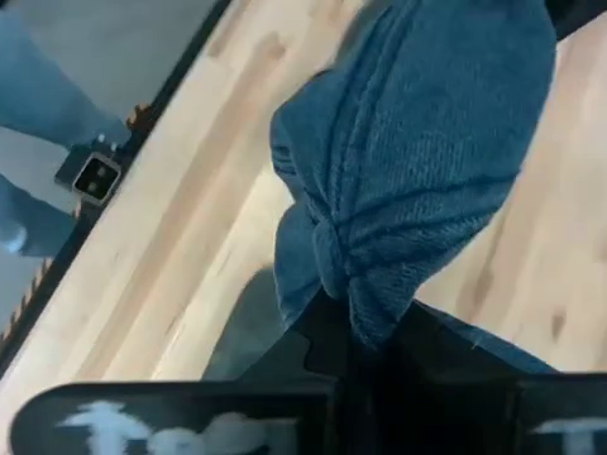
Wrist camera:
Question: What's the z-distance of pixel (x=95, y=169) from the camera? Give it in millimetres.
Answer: 420 mm, roughly.

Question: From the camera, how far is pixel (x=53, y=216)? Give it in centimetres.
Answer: Close to 114.7 cm.

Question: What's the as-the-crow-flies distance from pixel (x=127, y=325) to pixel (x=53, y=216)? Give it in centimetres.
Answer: 90.2 cm or so.

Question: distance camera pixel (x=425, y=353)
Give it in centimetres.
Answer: Somewhere near 6.6 cm.

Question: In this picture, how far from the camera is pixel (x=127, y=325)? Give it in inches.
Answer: It's about 16.2 in away.

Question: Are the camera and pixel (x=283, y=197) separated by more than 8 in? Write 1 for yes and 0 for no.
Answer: 1

